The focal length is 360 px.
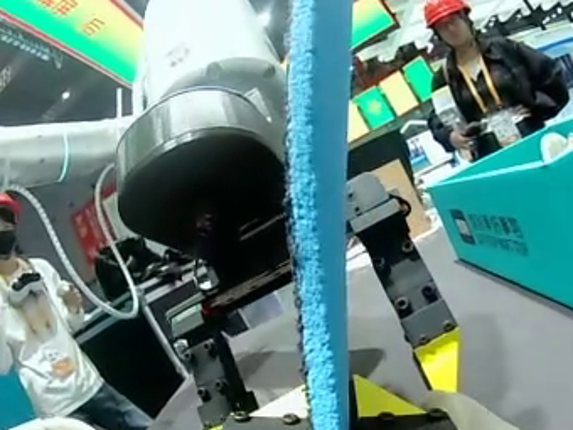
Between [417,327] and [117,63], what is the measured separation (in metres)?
5.78

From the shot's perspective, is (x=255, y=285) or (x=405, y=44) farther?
(x=405, y=44)

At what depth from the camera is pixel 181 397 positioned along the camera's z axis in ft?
2.02

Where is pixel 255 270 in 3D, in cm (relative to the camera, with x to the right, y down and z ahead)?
(-1.6, 2.7, 17.6)

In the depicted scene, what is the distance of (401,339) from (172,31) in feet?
1.31

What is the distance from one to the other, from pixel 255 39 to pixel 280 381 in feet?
1.42

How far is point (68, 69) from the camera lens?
4.41 m

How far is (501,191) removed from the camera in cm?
30.5

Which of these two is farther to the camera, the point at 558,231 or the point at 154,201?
the point at 558,231

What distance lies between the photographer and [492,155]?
1.828ft

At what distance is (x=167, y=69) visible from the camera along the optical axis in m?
0.20

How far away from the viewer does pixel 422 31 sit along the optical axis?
597.2 cm

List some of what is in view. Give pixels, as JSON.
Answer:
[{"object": "insole", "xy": [317, 201]}]

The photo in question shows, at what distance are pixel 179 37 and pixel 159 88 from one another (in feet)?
0.13

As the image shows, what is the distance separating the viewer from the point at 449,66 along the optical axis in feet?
4.42

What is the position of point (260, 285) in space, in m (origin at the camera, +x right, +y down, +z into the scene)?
(-0.014, 0.036, 0.182)

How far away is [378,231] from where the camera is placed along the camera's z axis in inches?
5.77

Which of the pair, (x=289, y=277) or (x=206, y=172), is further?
(x=289, y=277)
